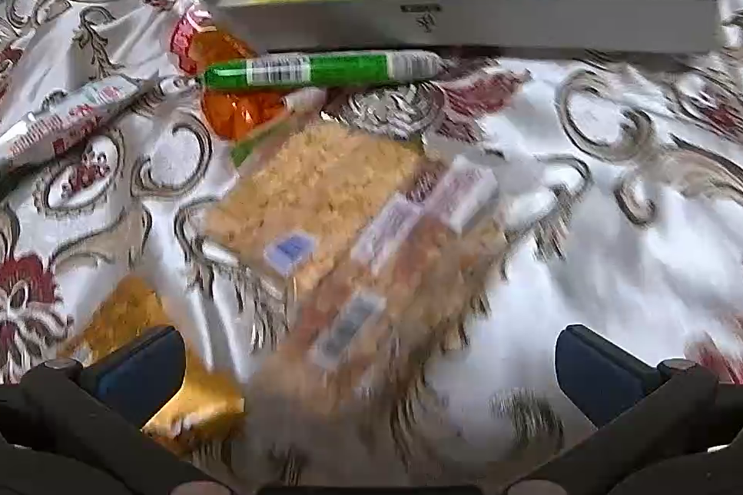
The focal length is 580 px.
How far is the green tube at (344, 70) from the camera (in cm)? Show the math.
Real span ~ 15.0 cm
Opposite edges: (200, 75), (455, 67)
Span in the image = sqrt((455 - 200)**2 + (75 - 67)**2) = 255 px
Distance from the camera = focal length * real span / span in the image = 580 * 15.0 / 255 = 34.1 cm
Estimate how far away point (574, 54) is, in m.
0.313
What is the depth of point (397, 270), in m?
0.208
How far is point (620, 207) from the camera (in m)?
0.234
